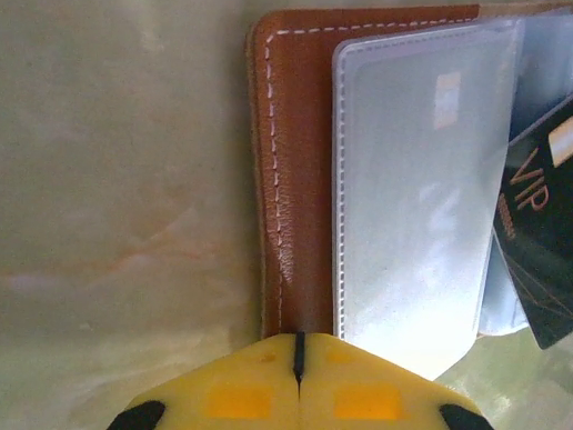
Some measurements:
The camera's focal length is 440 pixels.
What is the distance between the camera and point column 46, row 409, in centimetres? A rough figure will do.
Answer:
About 7 centimetres.
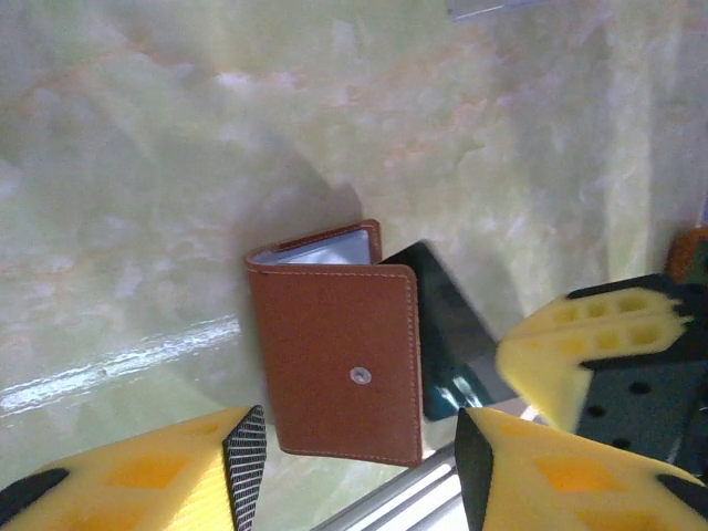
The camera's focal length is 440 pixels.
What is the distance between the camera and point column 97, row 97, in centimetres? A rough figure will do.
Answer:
About 15 centimetres.
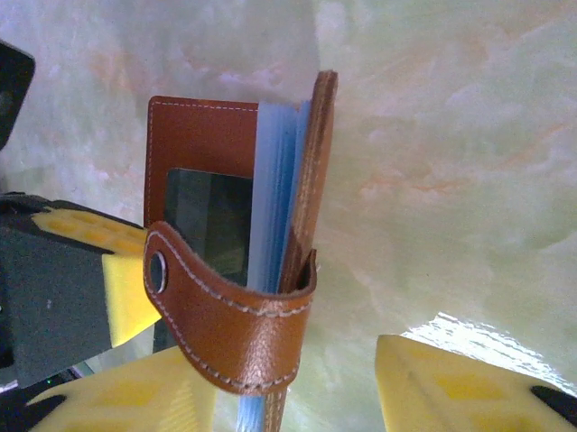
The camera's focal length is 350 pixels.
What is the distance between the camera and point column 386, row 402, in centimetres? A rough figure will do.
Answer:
About 9 centimetres.
